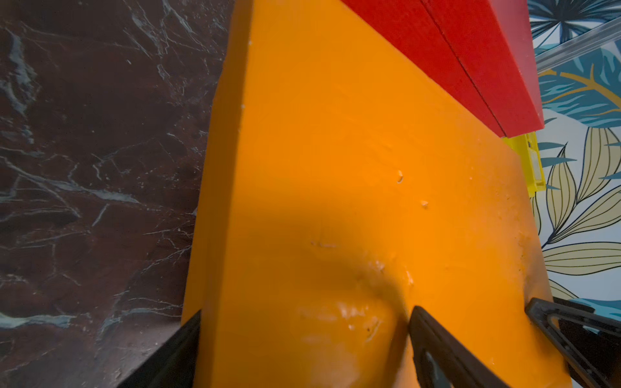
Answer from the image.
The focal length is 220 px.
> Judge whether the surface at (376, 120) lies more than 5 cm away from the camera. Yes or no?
Yes
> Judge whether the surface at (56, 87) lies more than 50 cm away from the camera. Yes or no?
No
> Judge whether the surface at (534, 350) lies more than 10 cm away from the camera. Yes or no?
Yes
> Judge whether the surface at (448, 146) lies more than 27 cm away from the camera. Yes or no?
No
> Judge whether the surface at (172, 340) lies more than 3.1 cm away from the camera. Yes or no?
Yes
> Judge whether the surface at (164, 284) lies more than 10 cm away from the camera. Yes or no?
Yes
